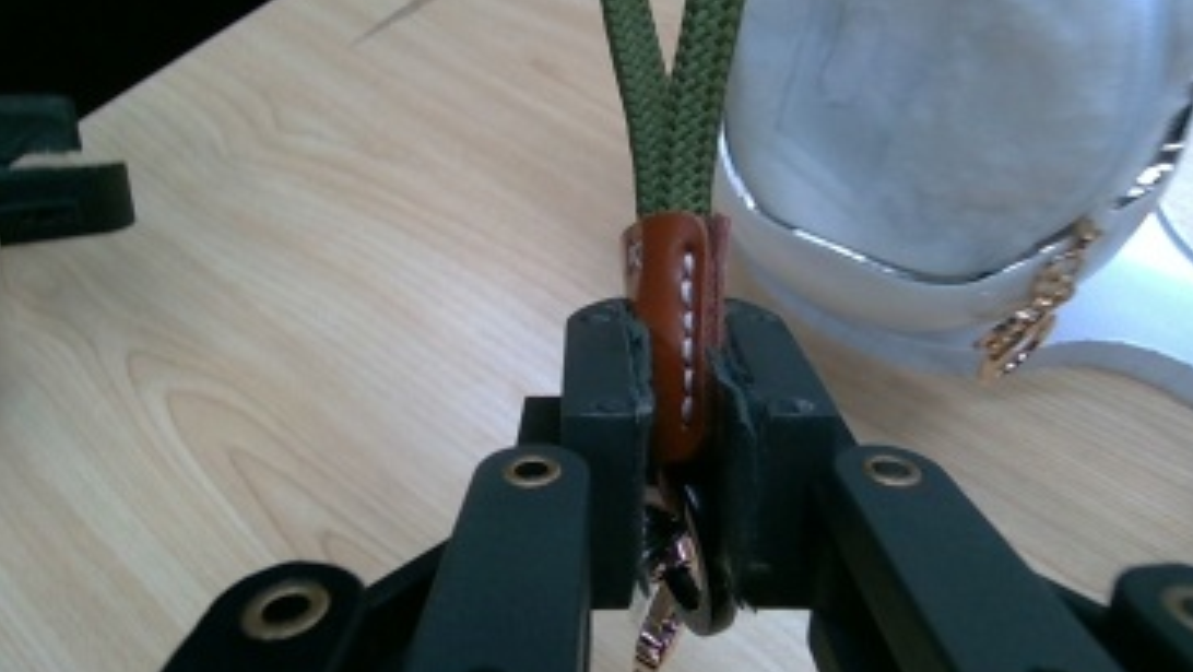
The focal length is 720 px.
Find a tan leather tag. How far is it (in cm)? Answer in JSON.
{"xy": [673, 240], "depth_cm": 9.0}
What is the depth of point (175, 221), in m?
0.311
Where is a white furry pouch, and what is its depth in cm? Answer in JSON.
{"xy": [971, 63], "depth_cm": 15.7}
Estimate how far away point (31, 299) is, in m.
0.291
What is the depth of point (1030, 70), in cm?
14.5
